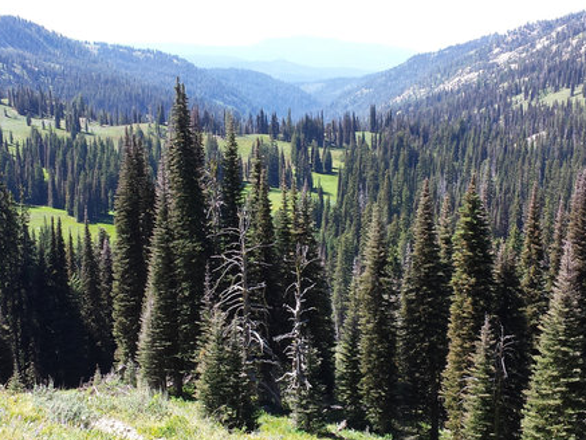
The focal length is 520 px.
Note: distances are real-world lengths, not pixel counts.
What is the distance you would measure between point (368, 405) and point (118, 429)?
26483mm

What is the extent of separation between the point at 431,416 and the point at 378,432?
372 centimetres

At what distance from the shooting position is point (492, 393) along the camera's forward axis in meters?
28.3

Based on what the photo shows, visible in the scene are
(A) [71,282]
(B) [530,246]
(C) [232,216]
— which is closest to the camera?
(C) [232,216]

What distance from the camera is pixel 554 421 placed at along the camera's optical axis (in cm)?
2364

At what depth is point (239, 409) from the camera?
64.8ft

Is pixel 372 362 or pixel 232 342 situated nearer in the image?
pixel 232 342

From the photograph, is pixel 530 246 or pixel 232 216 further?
pixel 530 246

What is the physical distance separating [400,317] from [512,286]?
7.85 meters

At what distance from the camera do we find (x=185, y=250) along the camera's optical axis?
32565 mm

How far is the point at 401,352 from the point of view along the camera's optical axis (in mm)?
37315

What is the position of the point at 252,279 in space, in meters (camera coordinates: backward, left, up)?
(-33.79, 2.72, -3.93)

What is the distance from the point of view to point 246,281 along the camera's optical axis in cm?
3152

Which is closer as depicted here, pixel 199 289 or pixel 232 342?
pixel 232 342

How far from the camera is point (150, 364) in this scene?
3194 centimetres

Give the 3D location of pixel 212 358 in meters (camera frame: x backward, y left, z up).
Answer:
(-20.11, 3.21, -5.49)

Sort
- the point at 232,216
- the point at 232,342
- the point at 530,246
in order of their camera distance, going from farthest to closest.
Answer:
the point at 530,246 → the point at 232,216 → the point at 232,342

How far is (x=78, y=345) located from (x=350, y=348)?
105 feet

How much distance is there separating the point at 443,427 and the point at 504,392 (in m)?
13.8

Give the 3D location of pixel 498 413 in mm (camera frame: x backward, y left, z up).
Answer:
(-28091, -10687, -10231)

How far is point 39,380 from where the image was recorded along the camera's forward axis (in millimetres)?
46658

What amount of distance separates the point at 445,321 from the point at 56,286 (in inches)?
1666

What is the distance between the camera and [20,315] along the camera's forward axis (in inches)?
1916
